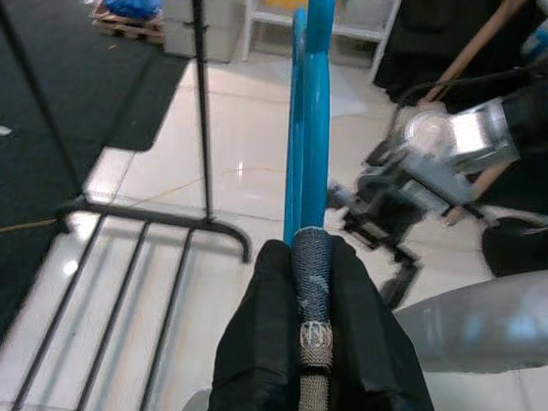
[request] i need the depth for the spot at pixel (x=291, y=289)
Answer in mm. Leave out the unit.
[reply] 82
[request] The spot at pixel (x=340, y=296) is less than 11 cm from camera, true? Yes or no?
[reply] Yes.
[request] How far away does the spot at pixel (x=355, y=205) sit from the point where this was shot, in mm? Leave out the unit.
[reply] 331
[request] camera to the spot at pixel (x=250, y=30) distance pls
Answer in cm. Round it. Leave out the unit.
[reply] 145
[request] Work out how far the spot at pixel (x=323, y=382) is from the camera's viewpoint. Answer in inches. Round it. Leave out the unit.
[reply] 3
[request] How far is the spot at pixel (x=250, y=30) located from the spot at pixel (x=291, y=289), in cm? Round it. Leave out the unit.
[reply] 152
